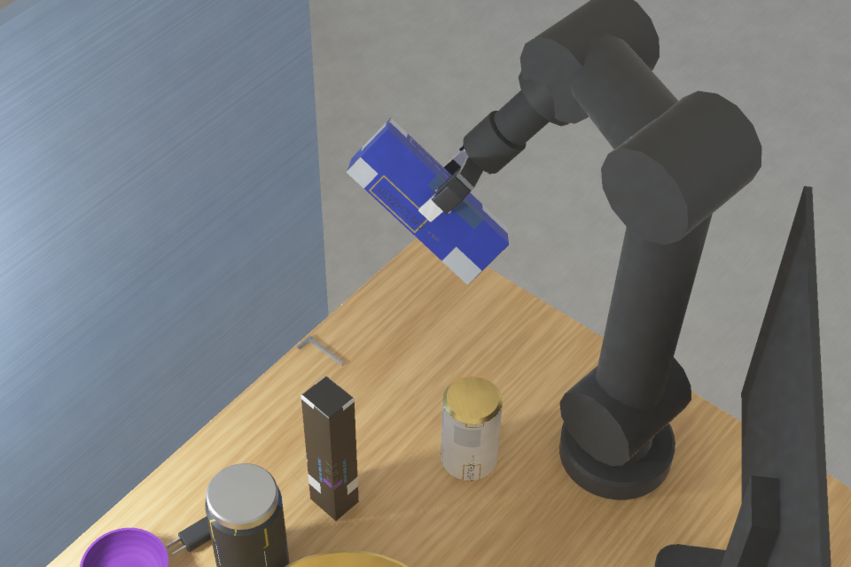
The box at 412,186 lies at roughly 161 cm from the camera.
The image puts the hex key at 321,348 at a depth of 177 cm.
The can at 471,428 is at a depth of 157 cm.
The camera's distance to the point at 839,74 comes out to 312 cm.
